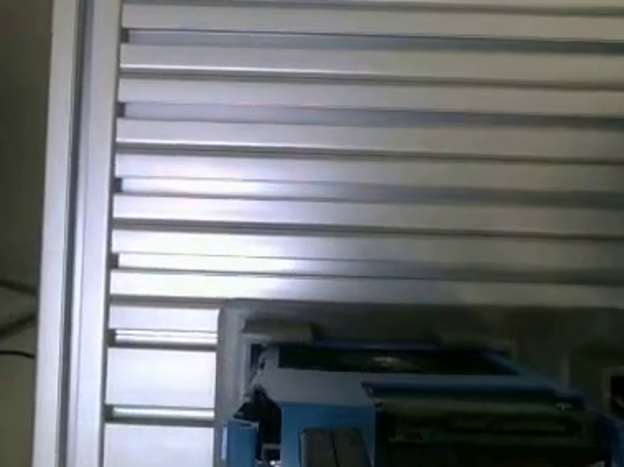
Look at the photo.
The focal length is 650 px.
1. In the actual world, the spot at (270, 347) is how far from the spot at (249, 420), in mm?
about 105 millimetres
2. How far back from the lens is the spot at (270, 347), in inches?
about 11 inches
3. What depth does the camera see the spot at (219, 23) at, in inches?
about 13 inches
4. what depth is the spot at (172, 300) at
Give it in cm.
about 34 centimetres
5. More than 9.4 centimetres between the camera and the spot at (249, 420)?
yep
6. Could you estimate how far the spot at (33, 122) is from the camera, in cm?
about 116 centimetres
